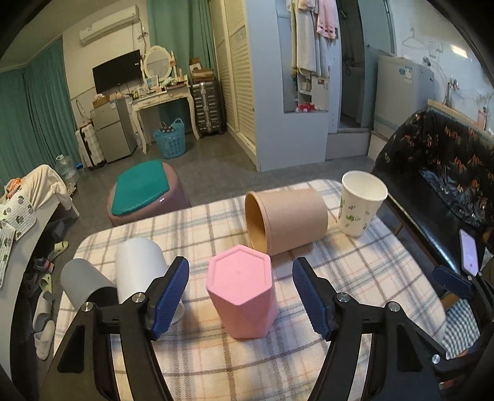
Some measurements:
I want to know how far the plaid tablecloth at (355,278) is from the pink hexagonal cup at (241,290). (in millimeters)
It comes to 175 mm.
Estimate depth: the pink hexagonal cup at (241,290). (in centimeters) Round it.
Looks like 12 cm.
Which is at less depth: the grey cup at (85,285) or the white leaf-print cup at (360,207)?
The grey cup is closer to the camera.
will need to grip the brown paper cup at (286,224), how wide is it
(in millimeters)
Somewhere near 76 mm.
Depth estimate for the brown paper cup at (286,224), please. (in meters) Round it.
Looks like 0.20 m.
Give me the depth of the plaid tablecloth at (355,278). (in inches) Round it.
About 8 in.
